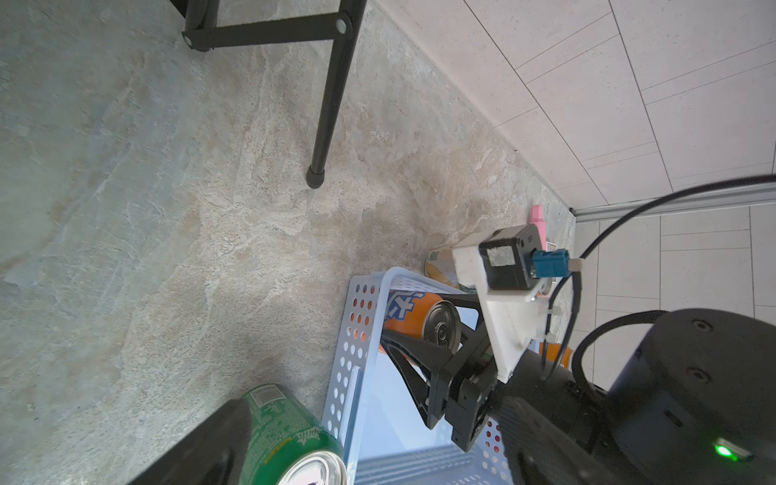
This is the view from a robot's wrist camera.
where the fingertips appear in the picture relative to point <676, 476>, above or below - above
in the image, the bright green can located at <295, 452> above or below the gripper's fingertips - below
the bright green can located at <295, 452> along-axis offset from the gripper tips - 36 mm
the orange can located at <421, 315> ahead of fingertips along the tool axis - 122 mm
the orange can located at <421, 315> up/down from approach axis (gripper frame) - 60 mm down
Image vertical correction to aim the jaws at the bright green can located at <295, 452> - down
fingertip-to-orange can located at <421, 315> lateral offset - 38 mm to the right
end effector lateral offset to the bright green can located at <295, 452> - 50 mm to the left
